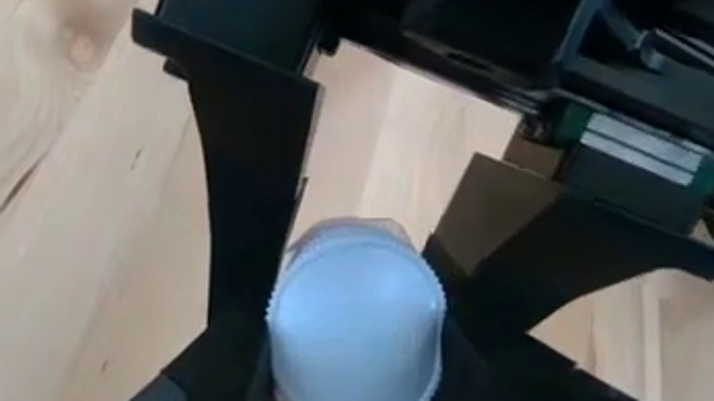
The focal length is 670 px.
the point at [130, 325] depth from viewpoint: 261 mm.
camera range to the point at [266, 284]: 112 mm.
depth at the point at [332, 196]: 331 mm.
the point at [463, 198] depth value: 143 mm.
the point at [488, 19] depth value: 92 mm.
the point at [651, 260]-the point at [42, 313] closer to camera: The point at [651, 260].
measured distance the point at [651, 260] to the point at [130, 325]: 212 mm.
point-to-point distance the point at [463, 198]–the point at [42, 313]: 185 mm.
